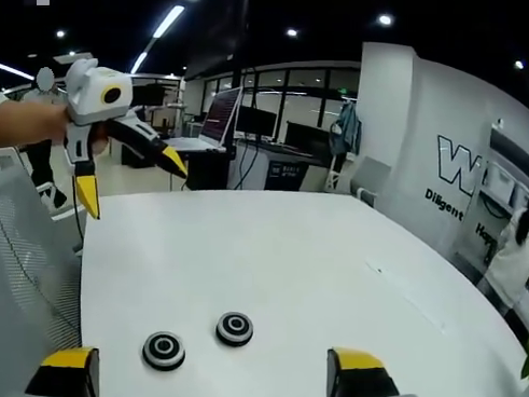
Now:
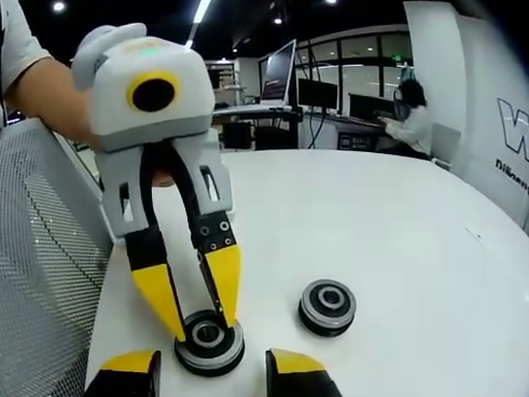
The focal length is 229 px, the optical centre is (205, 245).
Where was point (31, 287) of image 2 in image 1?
[30, 318]
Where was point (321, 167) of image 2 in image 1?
[244, 210]
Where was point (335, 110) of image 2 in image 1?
[270, 138]
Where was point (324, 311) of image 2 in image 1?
[232, 331]
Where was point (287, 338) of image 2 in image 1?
[209, 348]
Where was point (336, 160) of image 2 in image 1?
[261, 200]
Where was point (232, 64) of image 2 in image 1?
[178, 81]
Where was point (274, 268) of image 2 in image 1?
[199, 302]
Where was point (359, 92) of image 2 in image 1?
[298, 120]
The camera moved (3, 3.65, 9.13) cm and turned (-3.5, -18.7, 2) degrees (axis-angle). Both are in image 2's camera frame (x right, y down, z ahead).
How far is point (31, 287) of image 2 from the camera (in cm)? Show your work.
In image 1: (30, 318)
Lens distortion: too large to triangulate
Depth by eye: about 15.1 cm
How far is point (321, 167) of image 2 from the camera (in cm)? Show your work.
In image 1: (244, 210)
Lens distortion: too large to triangulate
Depth by eye: about 43.5 cm
